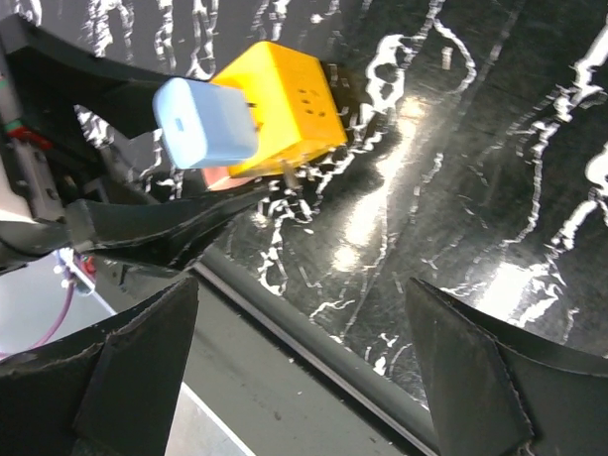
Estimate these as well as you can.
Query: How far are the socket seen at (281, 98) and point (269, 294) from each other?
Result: In the real scene, the socket seen at (281, 98) and point (269, 294) are separated by 17.0 centimeters, point to point.
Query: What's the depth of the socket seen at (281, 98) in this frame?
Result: The socket seen at (281, 98) sits 20.8 centimeters from the camera.
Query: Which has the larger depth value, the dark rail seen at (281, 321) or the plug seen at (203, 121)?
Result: Between the dark rail seen at (281, 321) and the plug seen at (203, 121), the greater distance from the camera belongs to the dark rail.
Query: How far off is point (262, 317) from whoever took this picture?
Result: The camera sees point (262, 317) at a depth of 33.4 centimeters.
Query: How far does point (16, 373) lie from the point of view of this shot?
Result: Point (16, 373) lies at roughly 6.2 centimeters from the camera.
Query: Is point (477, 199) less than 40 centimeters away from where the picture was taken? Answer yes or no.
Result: Yes
